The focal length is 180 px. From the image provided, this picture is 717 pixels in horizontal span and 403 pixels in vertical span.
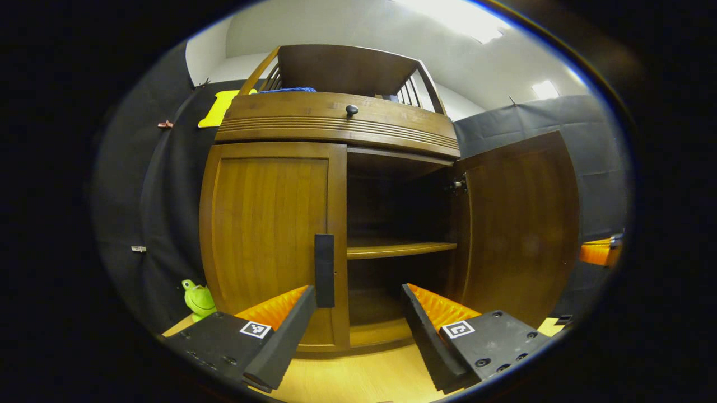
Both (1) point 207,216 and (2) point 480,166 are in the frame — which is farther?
(2) point 480,166

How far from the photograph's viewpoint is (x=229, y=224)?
0.25m

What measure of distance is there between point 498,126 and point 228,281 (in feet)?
5.34

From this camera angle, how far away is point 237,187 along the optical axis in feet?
0.87

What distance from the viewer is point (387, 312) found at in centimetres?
49.1

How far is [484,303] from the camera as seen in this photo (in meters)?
0.25

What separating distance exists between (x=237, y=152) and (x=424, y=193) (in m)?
0.50

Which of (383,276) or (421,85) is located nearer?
(383,276)

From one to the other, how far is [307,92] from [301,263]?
0.41 meters

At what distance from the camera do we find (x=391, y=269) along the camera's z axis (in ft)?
2.32

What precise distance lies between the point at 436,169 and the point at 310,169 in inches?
12.85

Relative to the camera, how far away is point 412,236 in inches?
21.93

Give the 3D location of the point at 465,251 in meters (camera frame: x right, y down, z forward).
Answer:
(0.245, 0.124, 0.338)

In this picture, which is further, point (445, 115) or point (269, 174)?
point (445, 115)

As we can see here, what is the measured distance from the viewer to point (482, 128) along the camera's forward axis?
1004mm

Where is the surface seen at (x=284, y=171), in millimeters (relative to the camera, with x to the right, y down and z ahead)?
(-124, -62, 288)

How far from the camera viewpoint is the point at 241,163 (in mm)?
270

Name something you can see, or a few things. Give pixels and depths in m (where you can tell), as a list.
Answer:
- shelf [401, 247]: 0.361 m
- pale floor [358, 380]
- shoe cabinet [336, 123]: 0.321 m
- little green toy [196, 299]
